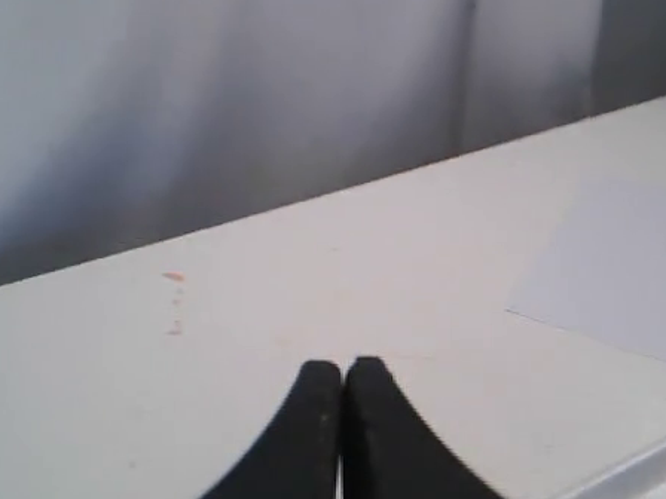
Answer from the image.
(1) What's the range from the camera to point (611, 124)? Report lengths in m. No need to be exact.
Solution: About 0.74 m
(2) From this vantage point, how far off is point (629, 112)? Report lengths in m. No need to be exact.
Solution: About 0.76 m
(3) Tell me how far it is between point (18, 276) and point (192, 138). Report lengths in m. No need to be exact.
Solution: About 0.23 m
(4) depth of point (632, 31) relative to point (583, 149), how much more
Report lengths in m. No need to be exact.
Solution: About 0.24 m
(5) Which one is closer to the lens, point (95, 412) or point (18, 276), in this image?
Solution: Point (95, 412)
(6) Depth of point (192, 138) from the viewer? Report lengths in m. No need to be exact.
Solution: About 0.76 m
